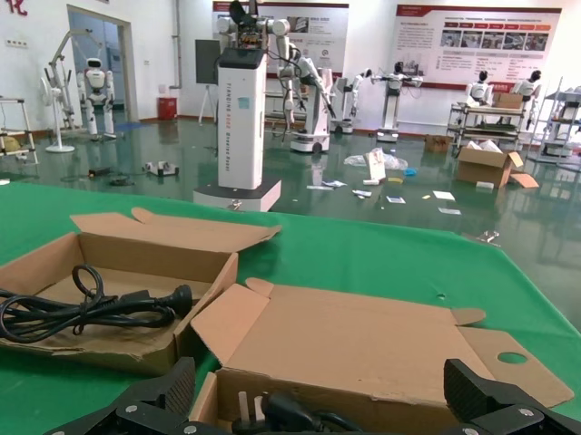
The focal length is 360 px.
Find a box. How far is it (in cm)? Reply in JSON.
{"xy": [358, 357], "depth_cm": 32.8}
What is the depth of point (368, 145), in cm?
636.6
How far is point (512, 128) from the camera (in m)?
5.658
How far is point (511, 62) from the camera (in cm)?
605.9
